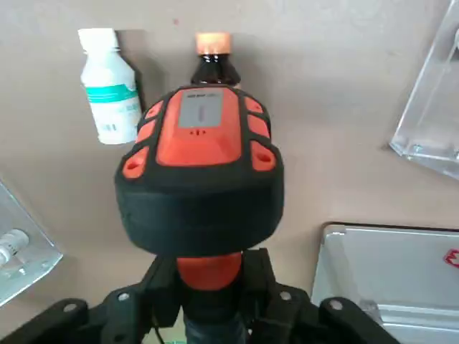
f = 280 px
Query: Suppose a toss meant for the white bottle @ (107, 77) hit the orange-and-black barcode scanner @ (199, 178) instead. Did it go wide to the left or right of the target, as seen by the camera? Format: JSON
Result: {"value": "right"}
Query: Panning which way, right or left, would carry the white bottle @ (107, 77) out of view before it ever reaches the centre? Format: JSON
Result: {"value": "right"}
Query: Someone says the white bottle @ (107, 77) is nearer to the camera than the orange-and-black barcode scanner. Are they right? Format: JSON
Result: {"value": "no"}
